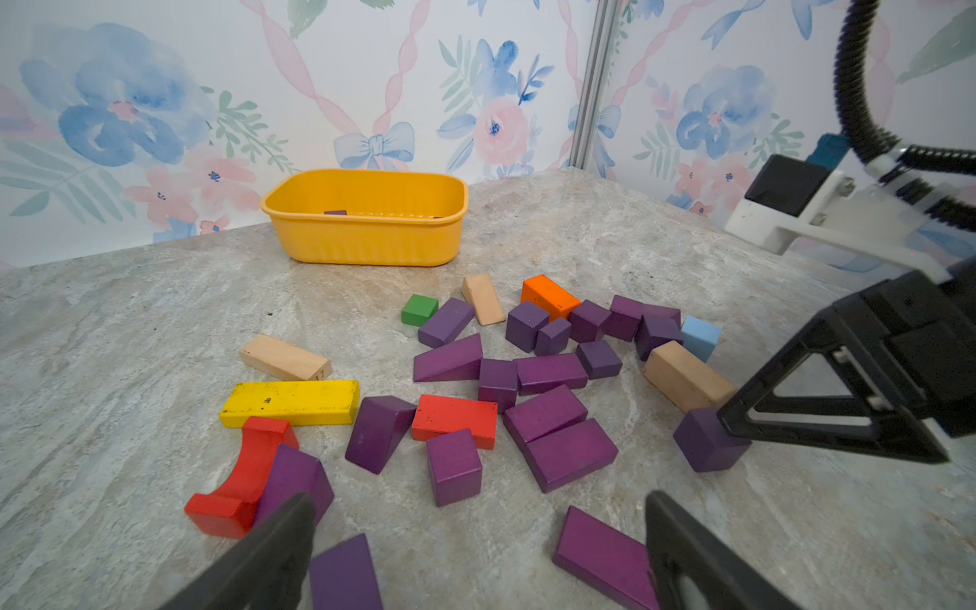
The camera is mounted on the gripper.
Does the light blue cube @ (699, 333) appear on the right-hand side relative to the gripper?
yes

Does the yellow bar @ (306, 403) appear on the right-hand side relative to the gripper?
no

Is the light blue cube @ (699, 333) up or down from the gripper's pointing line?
down

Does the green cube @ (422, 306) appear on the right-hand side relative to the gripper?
no

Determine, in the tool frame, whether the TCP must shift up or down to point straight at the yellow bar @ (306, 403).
down

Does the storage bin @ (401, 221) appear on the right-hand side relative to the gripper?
no

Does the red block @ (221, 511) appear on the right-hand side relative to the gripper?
no

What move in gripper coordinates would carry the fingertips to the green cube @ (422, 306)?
left: 6.0 cm, then down: 6.6 cm, then forward: 24.8 cm

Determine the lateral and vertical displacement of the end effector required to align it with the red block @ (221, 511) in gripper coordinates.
left: 13.8 cm, then down: 8.4 cm

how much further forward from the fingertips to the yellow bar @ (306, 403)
13.3 cm

